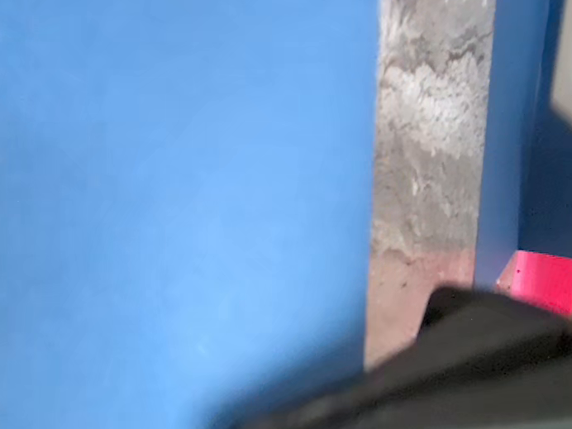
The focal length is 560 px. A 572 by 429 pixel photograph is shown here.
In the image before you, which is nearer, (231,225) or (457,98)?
(231,225)

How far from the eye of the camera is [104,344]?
0.08 meters

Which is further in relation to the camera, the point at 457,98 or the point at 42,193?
the point at 457,98

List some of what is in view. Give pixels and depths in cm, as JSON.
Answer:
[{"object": "blue paper", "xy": [77, 190], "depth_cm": 7.1}]

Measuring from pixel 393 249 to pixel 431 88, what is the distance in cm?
5.1

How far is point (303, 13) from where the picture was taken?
0.12m

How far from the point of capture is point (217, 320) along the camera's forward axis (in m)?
0.10

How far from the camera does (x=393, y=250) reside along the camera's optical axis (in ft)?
0.63

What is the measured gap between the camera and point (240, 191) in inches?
3.99

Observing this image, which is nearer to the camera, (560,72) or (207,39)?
(207,39)

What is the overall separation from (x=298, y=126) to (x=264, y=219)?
20 millimetres

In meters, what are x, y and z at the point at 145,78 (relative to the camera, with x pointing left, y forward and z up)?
(0.020, 0.080, 0.018)

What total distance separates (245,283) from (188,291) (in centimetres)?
1.6

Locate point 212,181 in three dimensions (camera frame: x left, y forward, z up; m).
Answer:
(0.013, 0.094, 0.005)

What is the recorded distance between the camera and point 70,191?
0.07m

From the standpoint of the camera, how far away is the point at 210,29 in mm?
91

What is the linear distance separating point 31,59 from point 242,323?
0.06 metres

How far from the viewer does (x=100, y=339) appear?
0.08m
